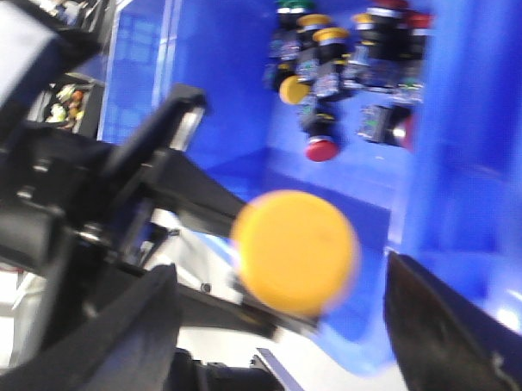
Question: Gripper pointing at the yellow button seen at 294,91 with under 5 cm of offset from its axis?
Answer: yes

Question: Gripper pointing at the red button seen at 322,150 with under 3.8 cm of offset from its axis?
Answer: no

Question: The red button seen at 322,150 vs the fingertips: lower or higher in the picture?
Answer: higher

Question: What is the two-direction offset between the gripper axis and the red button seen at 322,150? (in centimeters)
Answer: right 5.0 / down 7.1

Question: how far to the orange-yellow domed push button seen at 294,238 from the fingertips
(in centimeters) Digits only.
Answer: 2.9

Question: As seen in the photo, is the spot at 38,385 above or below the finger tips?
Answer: below

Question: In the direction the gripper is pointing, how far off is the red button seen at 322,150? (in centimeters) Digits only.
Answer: 35.8

